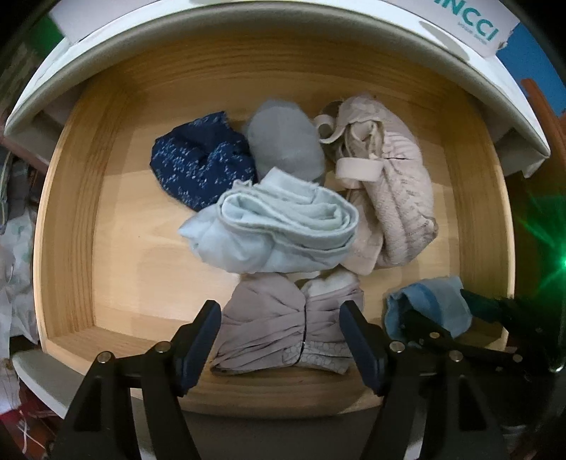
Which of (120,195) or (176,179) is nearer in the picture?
(176,179)

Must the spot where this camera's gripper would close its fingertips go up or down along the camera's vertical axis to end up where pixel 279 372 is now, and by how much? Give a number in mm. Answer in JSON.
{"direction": "down", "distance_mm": 45}

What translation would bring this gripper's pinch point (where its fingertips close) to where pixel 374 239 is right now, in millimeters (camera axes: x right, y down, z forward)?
(63, -37, 5)

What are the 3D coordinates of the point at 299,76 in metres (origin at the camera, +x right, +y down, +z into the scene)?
(0.021, -0.182, 0.186)

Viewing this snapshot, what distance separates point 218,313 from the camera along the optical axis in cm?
10.7

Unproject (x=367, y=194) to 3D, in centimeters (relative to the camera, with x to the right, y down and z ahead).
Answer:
(5.8, -3.3, 13.5)

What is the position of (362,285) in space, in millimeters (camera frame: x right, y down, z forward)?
(69, 36, 172)

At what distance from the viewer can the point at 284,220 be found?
0.101 metres

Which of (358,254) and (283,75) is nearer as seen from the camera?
(358,254)

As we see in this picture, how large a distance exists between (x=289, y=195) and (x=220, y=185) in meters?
0.060

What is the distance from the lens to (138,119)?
0.585 feet

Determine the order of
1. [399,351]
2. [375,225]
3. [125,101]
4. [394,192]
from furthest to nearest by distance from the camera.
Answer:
1. [125,101]
2. [375,225]
3. [394,192]
4. [399,351]

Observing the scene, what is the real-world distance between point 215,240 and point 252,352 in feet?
0.227

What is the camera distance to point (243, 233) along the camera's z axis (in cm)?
10.8

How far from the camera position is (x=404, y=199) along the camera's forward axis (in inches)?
4.41

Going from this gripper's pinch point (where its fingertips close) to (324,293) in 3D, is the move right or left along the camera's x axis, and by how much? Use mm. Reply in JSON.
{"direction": "right", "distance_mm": 29}

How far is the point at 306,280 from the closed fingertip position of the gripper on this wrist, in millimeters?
26

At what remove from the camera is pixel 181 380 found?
60mm

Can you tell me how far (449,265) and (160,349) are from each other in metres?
0.254

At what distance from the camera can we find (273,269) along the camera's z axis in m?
0.131

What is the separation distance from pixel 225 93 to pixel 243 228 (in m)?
0.178

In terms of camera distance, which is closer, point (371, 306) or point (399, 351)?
point (399, 351)

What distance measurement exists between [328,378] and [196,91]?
0.289m

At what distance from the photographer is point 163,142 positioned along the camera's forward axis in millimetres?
134

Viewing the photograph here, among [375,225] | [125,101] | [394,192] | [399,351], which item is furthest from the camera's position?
[125,101]

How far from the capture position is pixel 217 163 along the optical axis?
14.0 cm

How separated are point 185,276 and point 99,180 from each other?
0.145 metres
